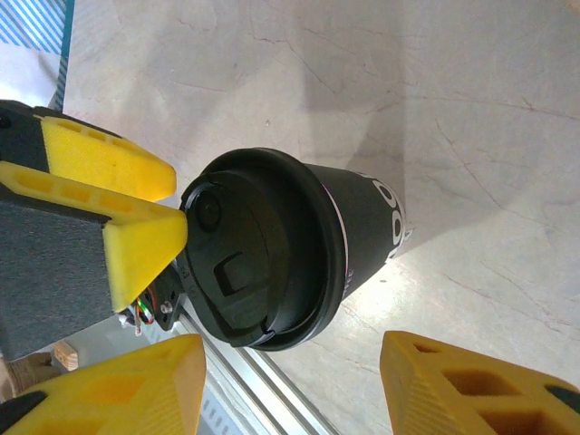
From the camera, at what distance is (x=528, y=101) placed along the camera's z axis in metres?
0.175

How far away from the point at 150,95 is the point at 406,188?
29.1cm

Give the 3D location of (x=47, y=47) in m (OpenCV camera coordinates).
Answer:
(-0.348, -0.250, 0.515)

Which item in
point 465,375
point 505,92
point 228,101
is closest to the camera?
point 465,375

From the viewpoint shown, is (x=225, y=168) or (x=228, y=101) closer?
(x=225, y=168)

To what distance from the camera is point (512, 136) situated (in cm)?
18.1

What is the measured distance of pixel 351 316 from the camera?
25.5 cm

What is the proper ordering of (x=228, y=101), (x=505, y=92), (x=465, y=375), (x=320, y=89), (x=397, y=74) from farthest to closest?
(x=228, y=101) → (x=320, y=89) → (x=397, y=74) → (x=505, y=92) → (x=465, y=375)

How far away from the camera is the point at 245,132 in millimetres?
298

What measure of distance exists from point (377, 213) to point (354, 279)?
39 mm

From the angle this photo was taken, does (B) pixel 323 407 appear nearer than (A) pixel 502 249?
No

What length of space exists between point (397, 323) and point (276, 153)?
0.496 ft

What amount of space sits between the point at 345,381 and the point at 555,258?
162 millimetres

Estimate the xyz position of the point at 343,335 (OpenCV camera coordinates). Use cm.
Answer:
(4.2, 8.6, 26.1)

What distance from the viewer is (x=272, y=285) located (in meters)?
0.126

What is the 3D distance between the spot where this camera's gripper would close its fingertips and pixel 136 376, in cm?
3.9

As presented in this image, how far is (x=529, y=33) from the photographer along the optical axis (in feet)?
0.564

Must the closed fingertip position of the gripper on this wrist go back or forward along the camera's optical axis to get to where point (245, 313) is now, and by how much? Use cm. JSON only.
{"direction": "forward", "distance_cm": 4.7}

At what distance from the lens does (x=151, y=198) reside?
0.184m

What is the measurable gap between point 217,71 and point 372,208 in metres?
0.214

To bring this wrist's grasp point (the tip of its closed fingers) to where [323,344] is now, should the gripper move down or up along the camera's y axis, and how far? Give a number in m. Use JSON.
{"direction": "down", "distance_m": 0.062}

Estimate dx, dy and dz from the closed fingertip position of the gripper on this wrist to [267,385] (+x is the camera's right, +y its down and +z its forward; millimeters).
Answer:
(-18, 115, 226)

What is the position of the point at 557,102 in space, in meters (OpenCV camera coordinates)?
(0.130, -0.055, 0.168)

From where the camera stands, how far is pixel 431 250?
214 millimetres

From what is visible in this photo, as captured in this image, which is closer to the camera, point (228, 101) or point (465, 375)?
point (465, 375)

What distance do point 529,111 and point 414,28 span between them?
0.259 ft

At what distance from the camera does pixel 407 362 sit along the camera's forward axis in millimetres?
73
